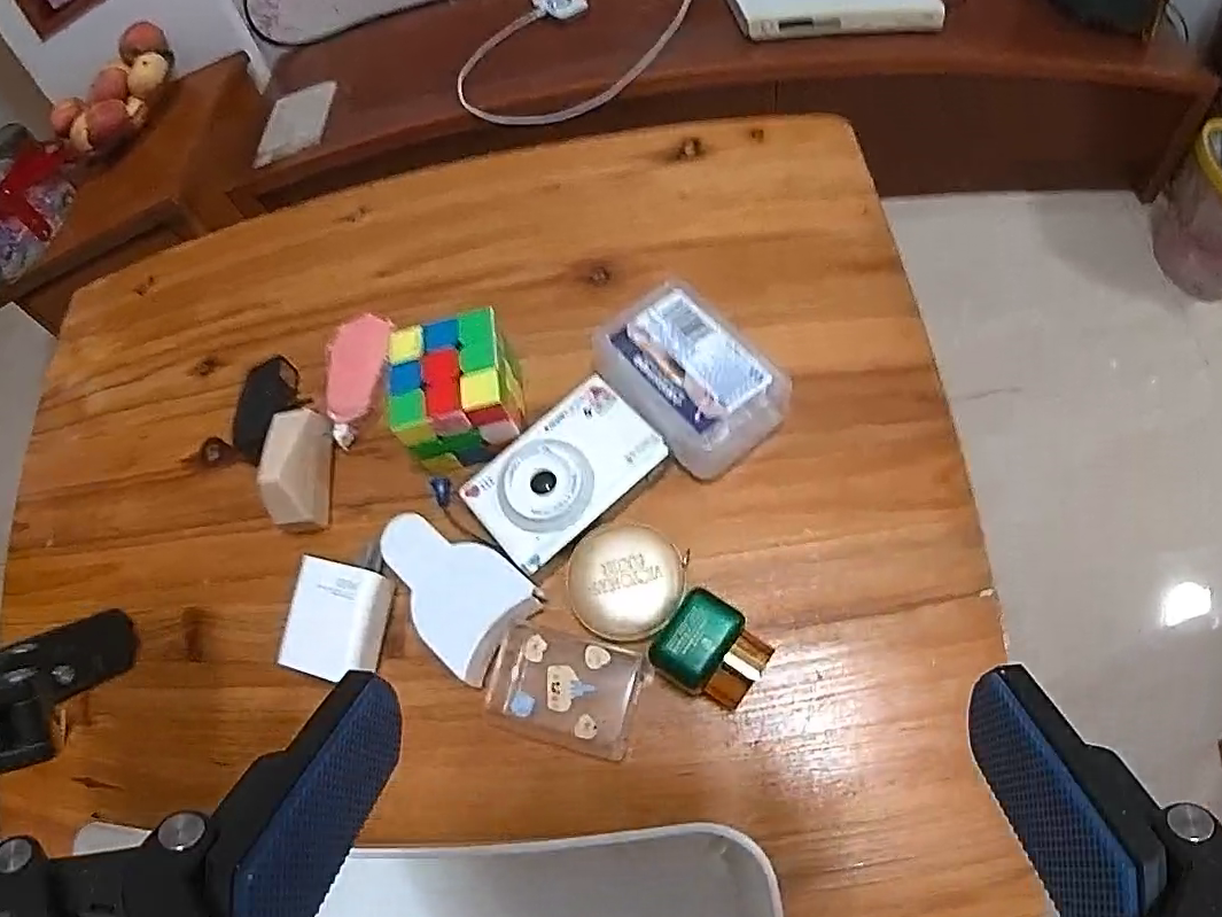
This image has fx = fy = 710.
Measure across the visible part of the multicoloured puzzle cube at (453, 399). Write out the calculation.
Real span ≈ 7.0 cm
Opposite edges: (435, 322), (470, 466)
Span in pixels = √((470 − 435)² + (466 − 322)²) = 148 px
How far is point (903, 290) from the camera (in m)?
0.366
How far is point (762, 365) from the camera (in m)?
0.314
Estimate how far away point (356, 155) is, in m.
0.874
